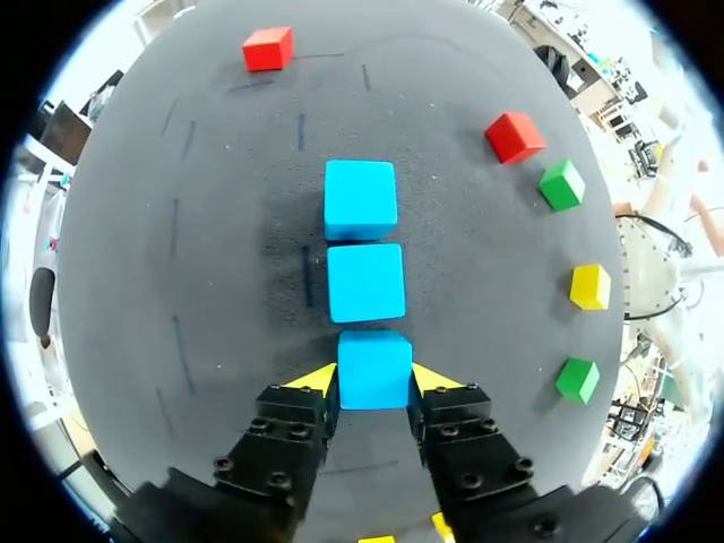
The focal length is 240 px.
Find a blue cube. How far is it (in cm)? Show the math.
Pixel: (360, 192)
Edge pixels: (325, 200), (395, 200)
Size in the image = 395 − 325 = 70 px
Actual size ≈ 2.9 cm
Depth = focal length × actual size ÷ size in the image = 240 × 2.9 ÷ 70 = 9.9 cm
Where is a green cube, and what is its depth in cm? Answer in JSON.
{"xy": [561, 186], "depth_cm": 13.2}
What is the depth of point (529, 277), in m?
0.143
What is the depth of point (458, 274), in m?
0.133
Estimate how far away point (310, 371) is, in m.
0.114
